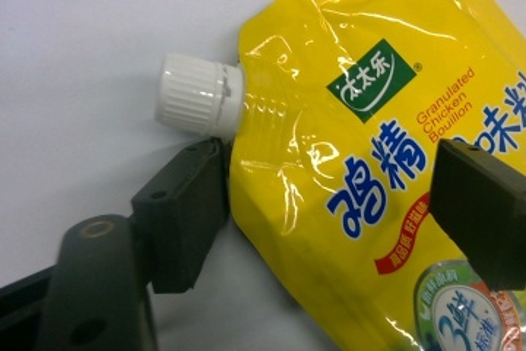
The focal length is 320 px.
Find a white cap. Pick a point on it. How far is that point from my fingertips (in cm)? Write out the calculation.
Where the fingertips would meet: at (323, 161), depth ≈ 10.8 cm
White cap: at (200, 84), depth ≈ 8.4 cm
Ahead = object depth - fingertip depth = 8.4 - 10.8 = -2.4 cm
Right of the fingertips ≈ -3.4 cm
Down from the fingertips ≈ -2.0 cm
Distance = √(ahead² + right² + down²) = √((-2.4)² + (-3.4)² + (-2.0)²) = 4.6 cm
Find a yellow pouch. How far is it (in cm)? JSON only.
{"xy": [379, 76], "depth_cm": 11.8}
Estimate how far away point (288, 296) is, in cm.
10.0
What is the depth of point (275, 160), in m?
0.095
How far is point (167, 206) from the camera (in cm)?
6.3
